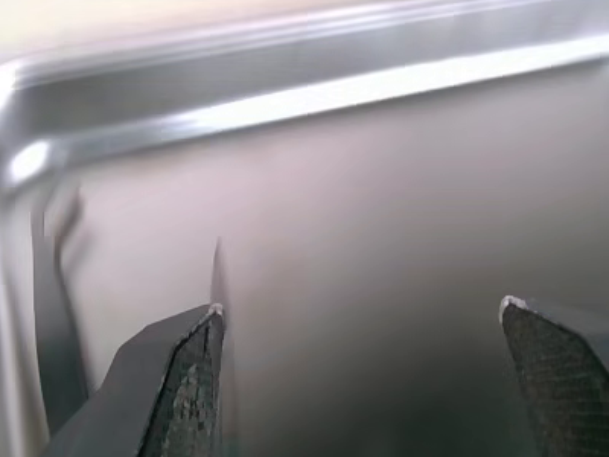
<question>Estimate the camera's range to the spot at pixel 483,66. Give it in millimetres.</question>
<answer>233 mm from the camera.</answer>
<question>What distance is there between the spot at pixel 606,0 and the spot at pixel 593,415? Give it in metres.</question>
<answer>My estimate is 0.219 m.</answer>
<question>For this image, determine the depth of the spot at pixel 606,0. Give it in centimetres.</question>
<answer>It's about 23.9 cm away.</answer>
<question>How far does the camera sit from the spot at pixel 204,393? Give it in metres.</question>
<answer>0.085 m from the camera.</answer>
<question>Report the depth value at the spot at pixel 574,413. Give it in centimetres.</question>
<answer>Close to 7.6 cm.</answer>
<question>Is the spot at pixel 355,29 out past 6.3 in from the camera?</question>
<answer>yes</answer>
